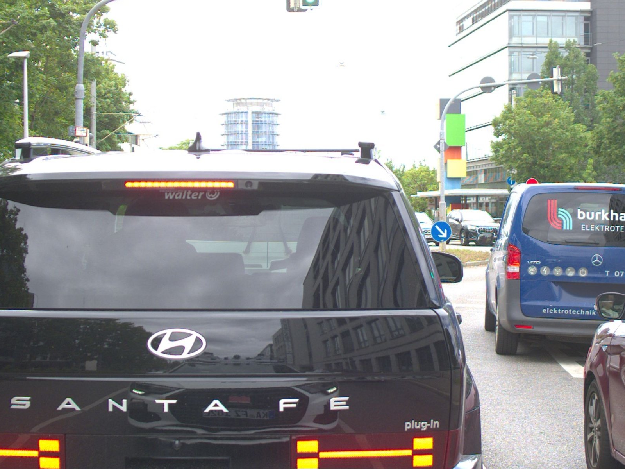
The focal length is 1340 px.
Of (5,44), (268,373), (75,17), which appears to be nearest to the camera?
(268,373)

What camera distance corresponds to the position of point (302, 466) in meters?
3.81

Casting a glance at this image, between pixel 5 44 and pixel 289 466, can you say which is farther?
pixel 5 44

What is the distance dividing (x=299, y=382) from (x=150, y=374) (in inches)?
16.4

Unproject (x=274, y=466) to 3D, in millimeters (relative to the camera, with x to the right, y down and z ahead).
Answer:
(-113, 683, 3972)

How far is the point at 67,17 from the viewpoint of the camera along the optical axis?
47.5 metres

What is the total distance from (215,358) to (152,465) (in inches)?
13.3

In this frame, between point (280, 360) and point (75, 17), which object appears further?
point (75, 17)

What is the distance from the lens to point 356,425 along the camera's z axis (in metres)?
3.83

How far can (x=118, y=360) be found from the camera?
12.3 ft

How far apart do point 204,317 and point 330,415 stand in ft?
1.48

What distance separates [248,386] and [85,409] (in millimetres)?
455

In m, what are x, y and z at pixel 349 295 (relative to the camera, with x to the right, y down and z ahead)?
(0.11, 0.18, 3.92)

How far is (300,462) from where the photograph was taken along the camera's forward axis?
375 cm

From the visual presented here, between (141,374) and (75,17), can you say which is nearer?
(141,374)

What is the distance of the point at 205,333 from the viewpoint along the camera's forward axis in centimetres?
378

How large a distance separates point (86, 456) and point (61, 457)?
0.09 m

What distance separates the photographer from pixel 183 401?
12.3ft

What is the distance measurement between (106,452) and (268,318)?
581 millimetres

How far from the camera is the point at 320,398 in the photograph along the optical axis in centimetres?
375

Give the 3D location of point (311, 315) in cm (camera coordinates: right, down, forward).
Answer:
(0, 22, 372)

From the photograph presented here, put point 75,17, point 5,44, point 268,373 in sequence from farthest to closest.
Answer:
point 75,17
point 5,44
point 268,373

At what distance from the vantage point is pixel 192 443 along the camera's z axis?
3718 millimetres
